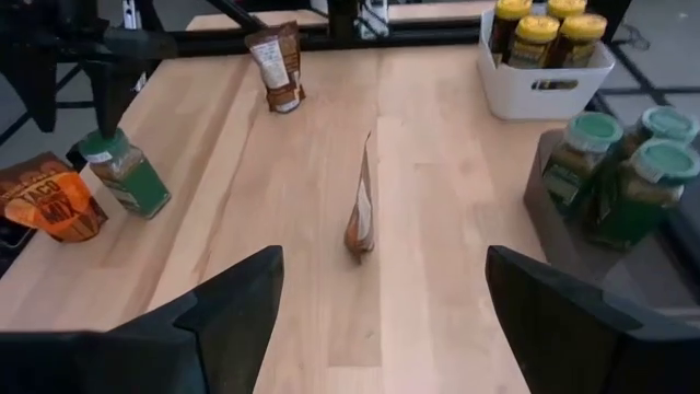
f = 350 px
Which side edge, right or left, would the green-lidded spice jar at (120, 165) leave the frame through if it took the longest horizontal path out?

right

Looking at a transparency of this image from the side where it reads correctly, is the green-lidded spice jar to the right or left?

left

